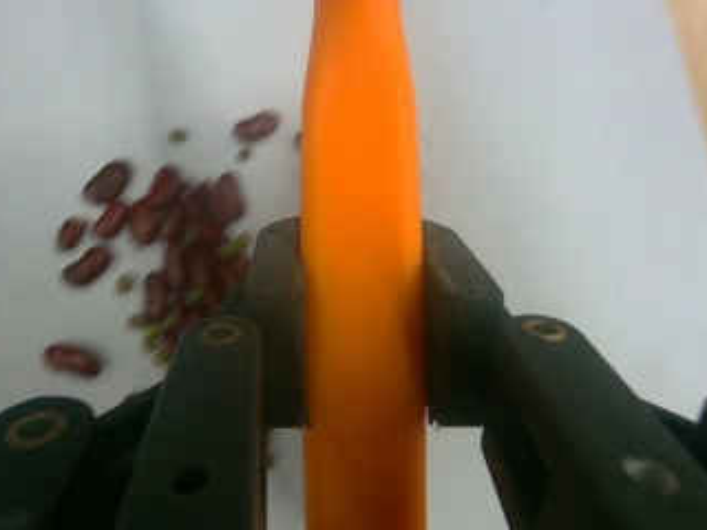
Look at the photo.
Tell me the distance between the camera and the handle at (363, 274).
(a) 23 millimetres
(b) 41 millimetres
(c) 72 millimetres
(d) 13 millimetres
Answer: c
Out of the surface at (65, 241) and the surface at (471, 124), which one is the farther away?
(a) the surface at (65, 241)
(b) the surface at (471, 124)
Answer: b
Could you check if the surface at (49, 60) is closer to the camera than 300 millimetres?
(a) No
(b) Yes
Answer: b
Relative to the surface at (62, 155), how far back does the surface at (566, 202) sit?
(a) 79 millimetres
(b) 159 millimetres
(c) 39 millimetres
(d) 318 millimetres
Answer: a
